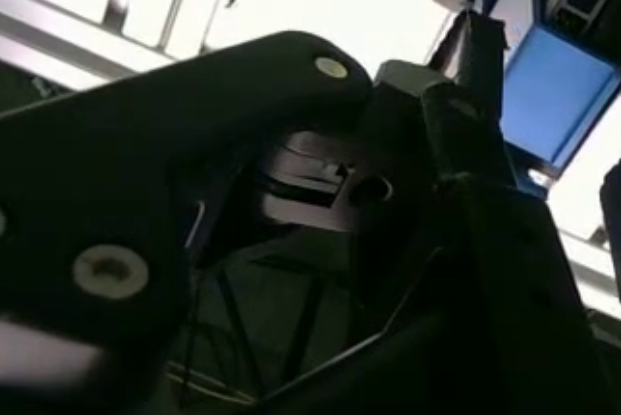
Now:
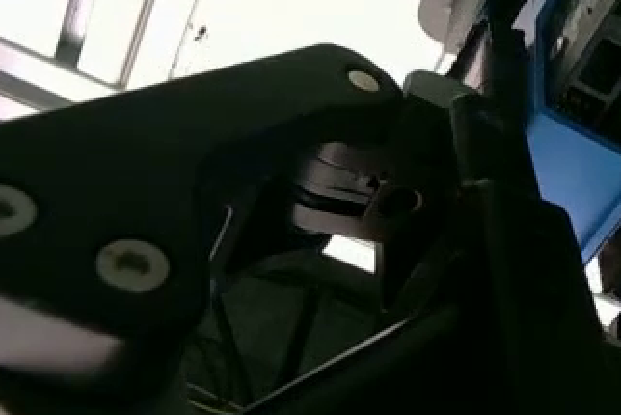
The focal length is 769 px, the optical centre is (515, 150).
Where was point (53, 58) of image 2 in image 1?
[101, 25]
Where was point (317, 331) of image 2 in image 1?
[321, 318]
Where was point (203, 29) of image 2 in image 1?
out of view
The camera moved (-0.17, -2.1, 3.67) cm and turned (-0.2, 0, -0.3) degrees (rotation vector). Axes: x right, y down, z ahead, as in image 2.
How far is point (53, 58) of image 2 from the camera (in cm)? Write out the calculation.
Match in image 1: (101, 25)
Lens distortion: small
With the camera's turn undone = (101, 25) rotated by (0.2, 0, 0.3) degrees = (101, 20)
Disparity in x = 101 - 53 = 48 px
Pixels from centre = 101 - 515 = -414 px
Depth = (focal length * move right - pixels from centre * move ahead) / disparity = (769 * (-0.17) - (-414) * 3.67) / 48 = (-130.73 - (-1519.38)) / 48 = 1388.65 / 48 = 28.9 cm
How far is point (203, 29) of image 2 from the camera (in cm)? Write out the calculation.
Match in image 1: out of view, so can't triangulate
Estimated depth ~ 28.1 cm
